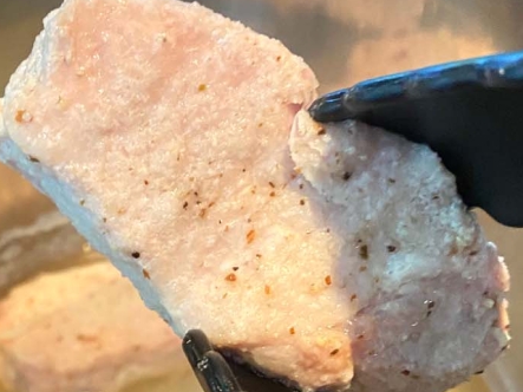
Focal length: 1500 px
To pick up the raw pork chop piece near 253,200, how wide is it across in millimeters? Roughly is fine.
65mm
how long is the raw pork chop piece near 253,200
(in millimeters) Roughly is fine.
127mm
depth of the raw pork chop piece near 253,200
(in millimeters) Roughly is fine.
348mm
